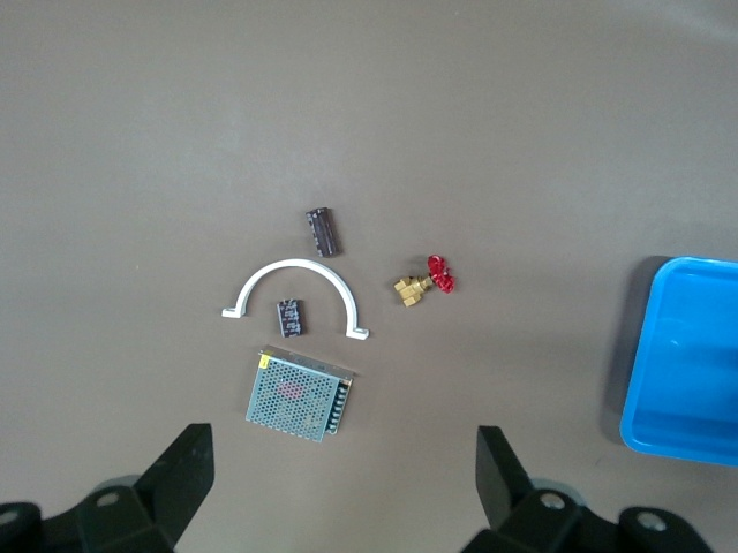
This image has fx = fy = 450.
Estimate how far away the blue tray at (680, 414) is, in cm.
59.7
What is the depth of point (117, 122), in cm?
59.9
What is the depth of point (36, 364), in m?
0.66
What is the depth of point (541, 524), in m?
0.10
